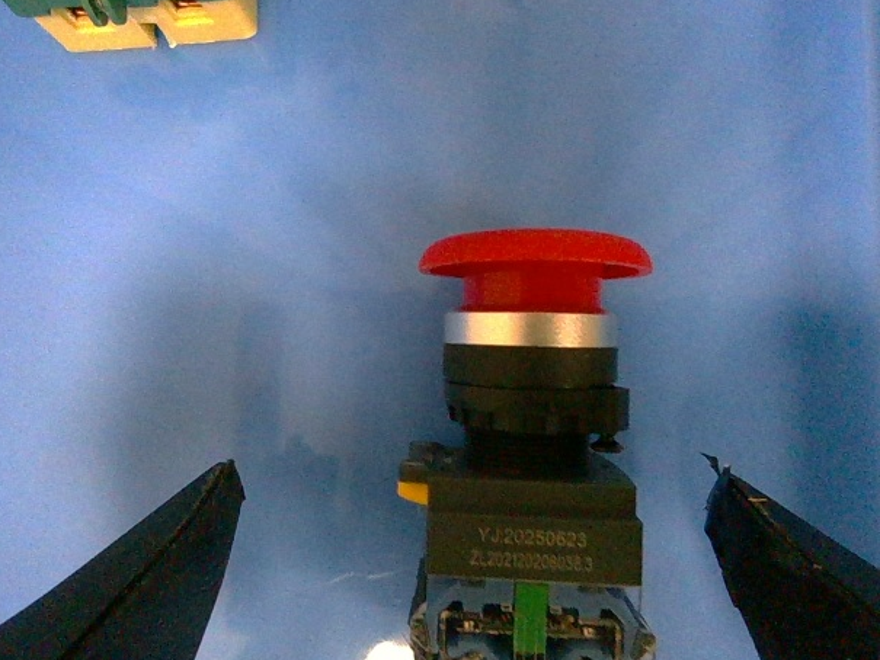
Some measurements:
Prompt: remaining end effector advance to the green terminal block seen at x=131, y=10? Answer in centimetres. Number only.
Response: 5.5

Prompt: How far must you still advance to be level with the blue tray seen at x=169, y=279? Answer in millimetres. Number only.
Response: 41

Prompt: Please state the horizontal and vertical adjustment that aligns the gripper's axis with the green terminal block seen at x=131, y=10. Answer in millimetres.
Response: left 65, up 70

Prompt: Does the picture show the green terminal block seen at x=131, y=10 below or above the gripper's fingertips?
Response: Above.

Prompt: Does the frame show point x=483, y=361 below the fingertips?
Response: No.

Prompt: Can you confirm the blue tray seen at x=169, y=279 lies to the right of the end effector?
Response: No.

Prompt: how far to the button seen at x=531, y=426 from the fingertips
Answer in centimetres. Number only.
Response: 2.0

